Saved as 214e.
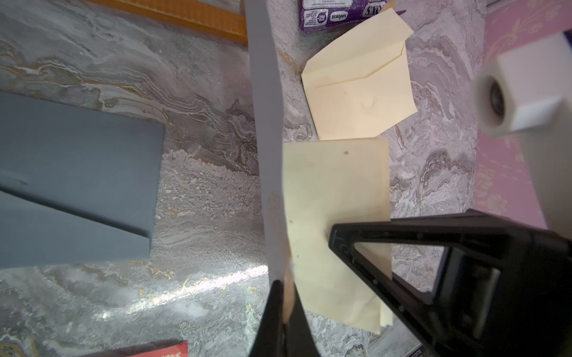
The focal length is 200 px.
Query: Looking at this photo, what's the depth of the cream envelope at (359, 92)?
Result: approx. 28.7 centimetres
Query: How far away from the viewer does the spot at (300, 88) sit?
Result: approx. 24.1 centimetres
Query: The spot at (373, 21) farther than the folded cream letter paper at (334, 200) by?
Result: approx. 10.7 centimetres
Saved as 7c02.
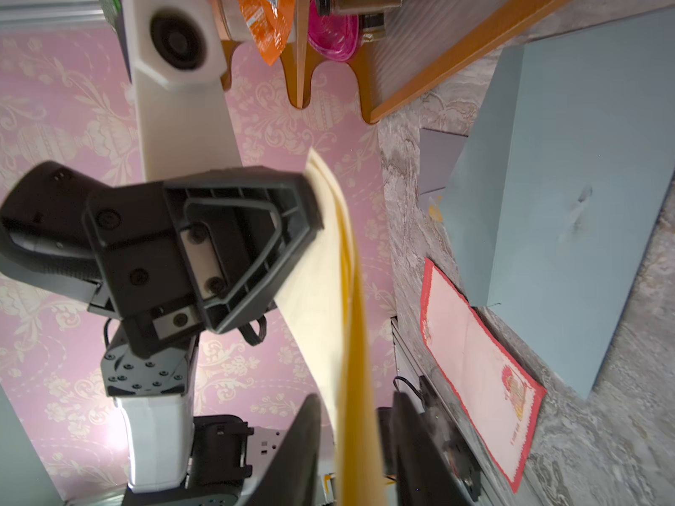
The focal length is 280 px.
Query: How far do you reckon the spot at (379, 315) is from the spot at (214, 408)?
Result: approx. 50.2 centimetres
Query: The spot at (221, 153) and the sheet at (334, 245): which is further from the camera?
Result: the spot at (221, 153)
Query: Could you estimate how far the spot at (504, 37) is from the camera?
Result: approx. 19.4 centimetres
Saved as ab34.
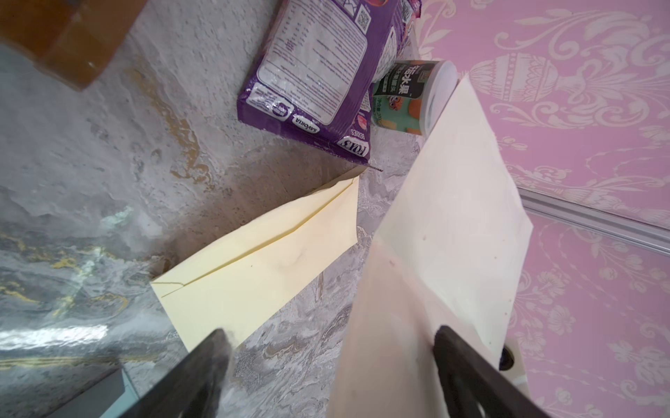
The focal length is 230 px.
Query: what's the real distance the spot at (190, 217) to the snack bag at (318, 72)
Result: approx. 12.3 centimetres
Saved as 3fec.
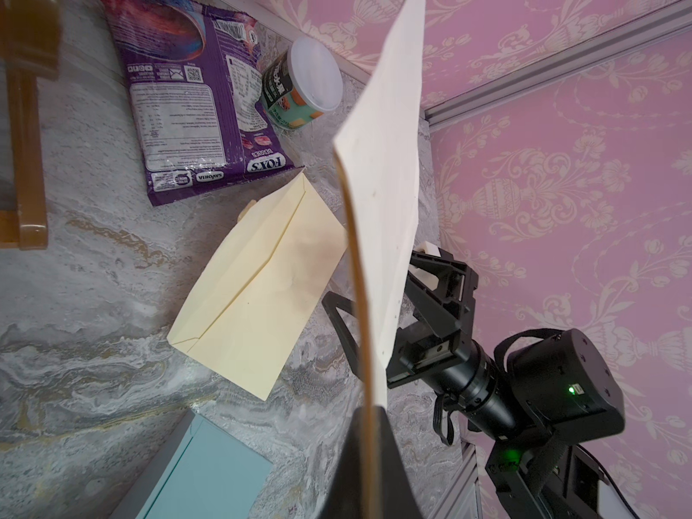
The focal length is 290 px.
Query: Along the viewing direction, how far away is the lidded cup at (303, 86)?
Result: approx. 29.0 centimetres
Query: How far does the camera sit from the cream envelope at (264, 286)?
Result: approx. 32.0 centimetres
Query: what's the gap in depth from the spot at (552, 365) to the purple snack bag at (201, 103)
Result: approx. 4.3 centimetres
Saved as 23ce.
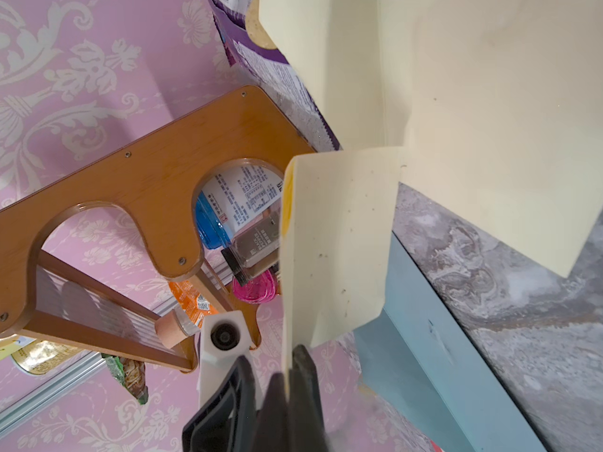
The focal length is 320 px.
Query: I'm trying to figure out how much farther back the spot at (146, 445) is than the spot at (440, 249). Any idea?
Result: approx. 48.9 centimetres
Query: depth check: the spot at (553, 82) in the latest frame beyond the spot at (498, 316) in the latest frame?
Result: no
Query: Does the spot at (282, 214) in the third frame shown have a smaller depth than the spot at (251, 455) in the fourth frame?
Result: yes
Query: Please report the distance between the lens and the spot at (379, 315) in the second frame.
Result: approx. 80.1 centimetres
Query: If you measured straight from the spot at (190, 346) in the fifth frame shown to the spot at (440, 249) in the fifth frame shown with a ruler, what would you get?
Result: approx. 60.6 centimetres
